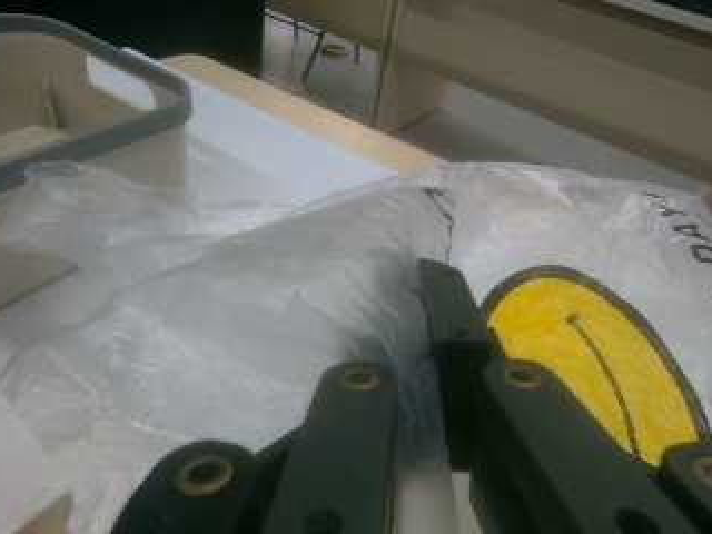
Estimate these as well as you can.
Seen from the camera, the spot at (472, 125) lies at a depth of 2.14 m.
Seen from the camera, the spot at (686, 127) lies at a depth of 1.28 m.
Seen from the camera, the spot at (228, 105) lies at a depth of 0.50 m.
